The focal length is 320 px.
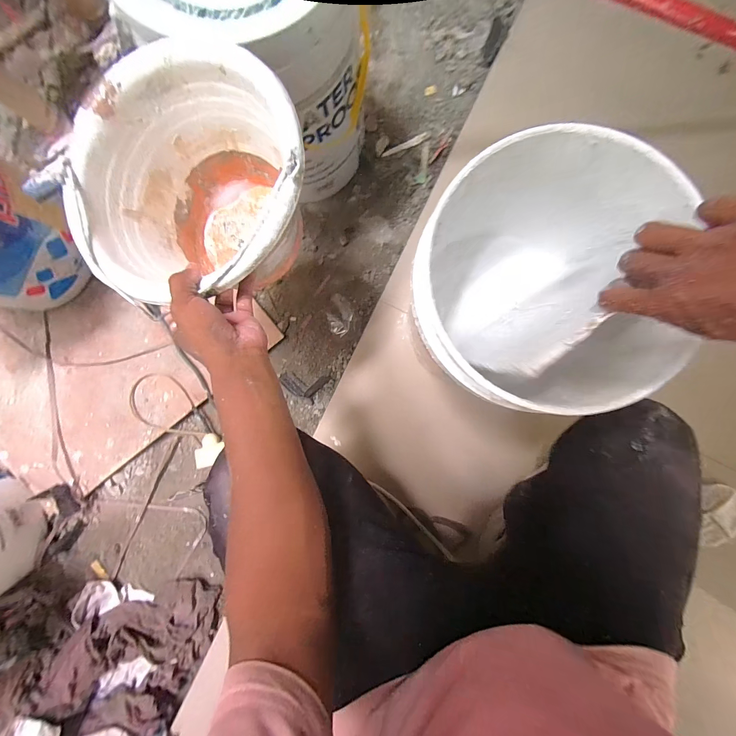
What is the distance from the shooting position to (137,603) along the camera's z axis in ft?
2.32

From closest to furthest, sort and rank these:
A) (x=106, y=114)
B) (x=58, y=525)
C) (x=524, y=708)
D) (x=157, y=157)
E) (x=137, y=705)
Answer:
1. (x=524, y=708)
2. (x=106, y=114)
3. (x=157, y=157)
4. (x=137, y=705)
5. (x=58, y=525)

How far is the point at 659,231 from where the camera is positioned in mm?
225

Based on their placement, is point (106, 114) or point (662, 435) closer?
point (106, 114)

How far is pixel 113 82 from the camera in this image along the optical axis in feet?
1.07

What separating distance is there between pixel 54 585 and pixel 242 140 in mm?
987

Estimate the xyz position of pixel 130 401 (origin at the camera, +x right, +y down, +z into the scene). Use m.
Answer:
(-0.520, 0.073, 0.705)

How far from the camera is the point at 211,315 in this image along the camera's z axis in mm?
290

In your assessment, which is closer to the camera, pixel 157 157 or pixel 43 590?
pixel 157 157

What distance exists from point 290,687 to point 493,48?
1027mm

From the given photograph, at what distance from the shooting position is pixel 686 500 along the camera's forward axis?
0.38m

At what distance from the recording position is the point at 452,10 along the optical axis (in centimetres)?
67.9

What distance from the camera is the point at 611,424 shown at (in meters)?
0.41

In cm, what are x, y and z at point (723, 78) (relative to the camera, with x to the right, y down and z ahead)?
(71.3, -58.2, 64.5)

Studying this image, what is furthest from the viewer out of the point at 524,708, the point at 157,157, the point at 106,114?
the point at 157,157

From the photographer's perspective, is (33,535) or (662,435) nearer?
(662,435)

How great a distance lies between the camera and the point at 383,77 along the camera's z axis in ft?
2.23

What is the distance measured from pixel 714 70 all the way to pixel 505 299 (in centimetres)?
66.5

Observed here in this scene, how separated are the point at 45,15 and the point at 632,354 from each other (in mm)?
1312

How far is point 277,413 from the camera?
0.944 feet

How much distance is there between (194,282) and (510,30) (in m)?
0.81

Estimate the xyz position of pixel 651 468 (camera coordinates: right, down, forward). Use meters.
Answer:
(0.345, 0.122, 0.390)

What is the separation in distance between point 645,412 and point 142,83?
68.5 centimetres
